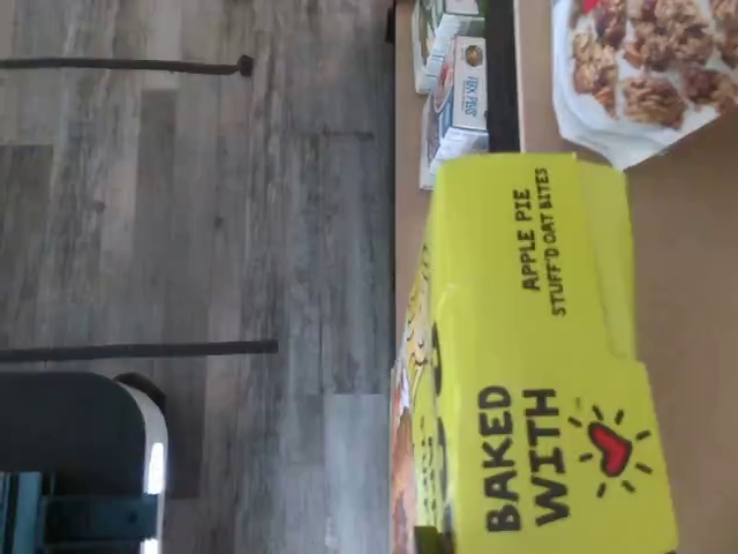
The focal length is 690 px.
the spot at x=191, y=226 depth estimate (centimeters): 108.0
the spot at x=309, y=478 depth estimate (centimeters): 99.6
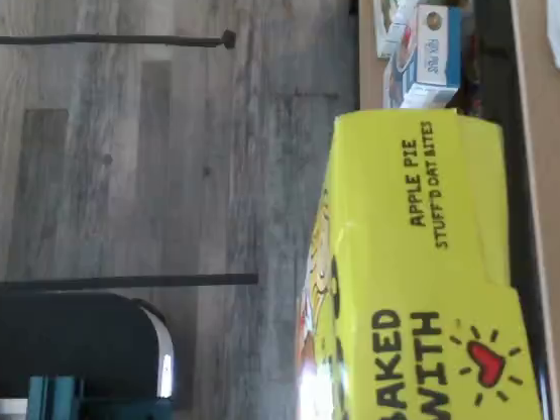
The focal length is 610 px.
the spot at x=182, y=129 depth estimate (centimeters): 113.1
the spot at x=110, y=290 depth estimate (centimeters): 103.8
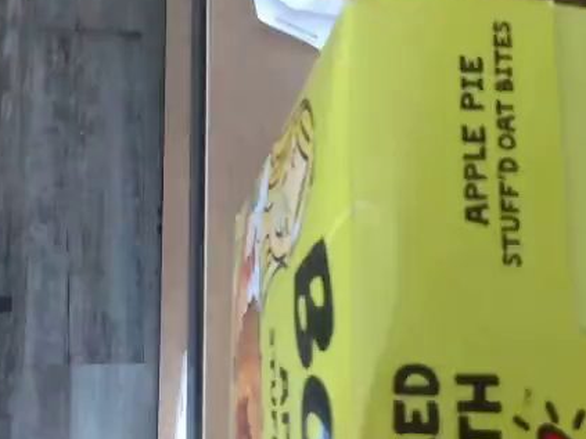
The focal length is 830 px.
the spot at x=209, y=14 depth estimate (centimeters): 30.5
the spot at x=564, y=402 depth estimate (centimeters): 10.8
